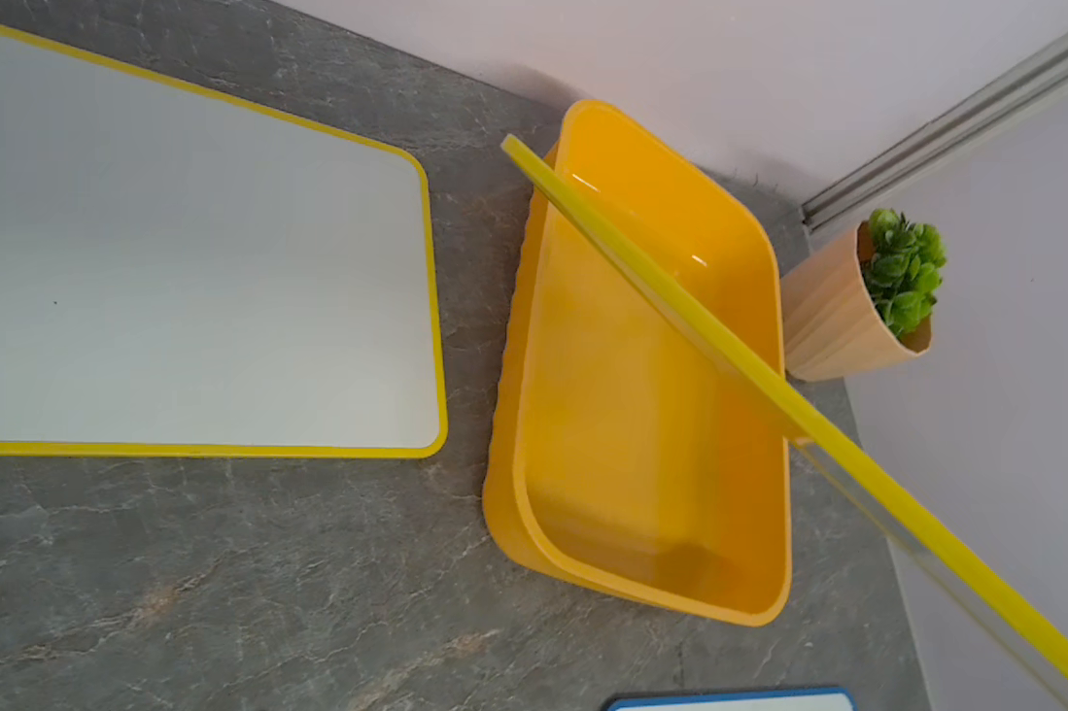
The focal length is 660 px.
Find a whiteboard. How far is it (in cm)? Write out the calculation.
Position in the image: (70, 253)
Opposite edges: (71, 452), (157, 74)
Size in pixels = √((157 - 71)² + (452 - 74)²) = 388 px
Actual size ≈ 20.9 cm
Distance from the camera = focal length · actual size / size in pixels = 660 · 20.9 / 388 = 35.6 cm
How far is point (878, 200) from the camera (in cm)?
81.2
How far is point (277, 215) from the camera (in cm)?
39.8
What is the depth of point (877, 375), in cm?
80.8
